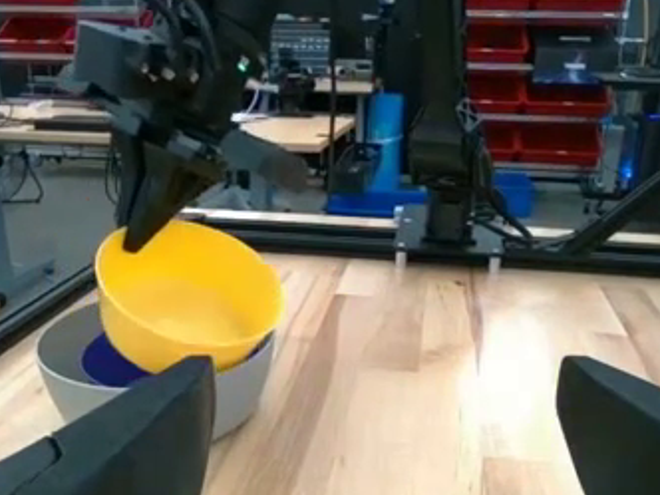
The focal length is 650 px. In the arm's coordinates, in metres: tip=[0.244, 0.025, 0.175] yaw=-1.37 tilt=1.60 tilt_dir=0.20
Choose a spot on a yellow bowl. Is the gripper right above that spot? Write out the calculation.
Yellow bowl: at (189, 291)
Spot straight below the gripper: below the image
Gap right in the image: about -0.107 m
Gap up in the image: about 0.323 m
Image right, in the arm's axes = (cos(yaw), sin(yaw)) = (cos(-1.37), sin(-1.37)) = (0.199, -0.980)
Image up, in the arm's axes = (-sin(yaw), cos(yaw)) = (0.980, 0.199)
Move = gap right * image right + gap up * image up = -0.107 * (0.199, -0.980) + 0.323 * (0.980, 0.199) = (0.295, 0.169) m
Target = tip + move = (0.244, 0.025) + (0.295, 0.169) = (0.539, 0.194) m
Distance to move = sqrt(0.295^2 + 0.169^2) = 0.340 m
Lined up (within 0.02 m)? 0.340 >= 0.02, so no
